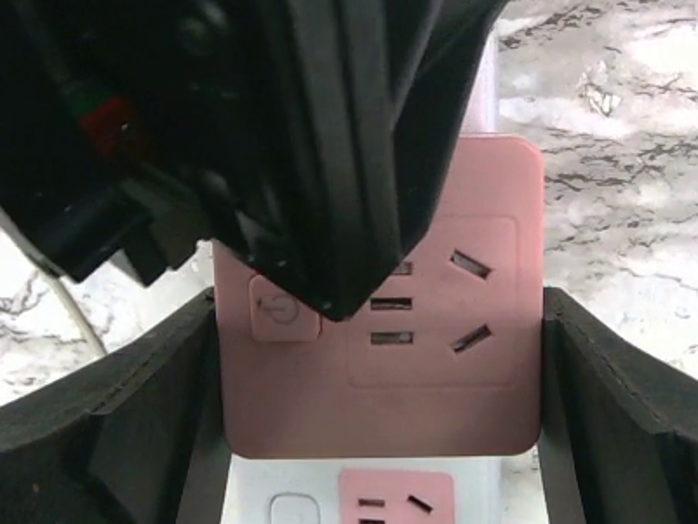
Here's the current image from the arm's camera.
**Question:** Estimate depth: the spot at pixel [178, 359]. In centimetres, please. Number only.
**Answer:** 10.9

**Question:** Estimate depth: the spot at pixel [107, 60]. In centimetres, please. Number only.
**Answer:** 7.1

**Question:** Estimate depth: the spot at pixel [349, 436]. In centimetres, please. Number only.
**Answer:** 12.8

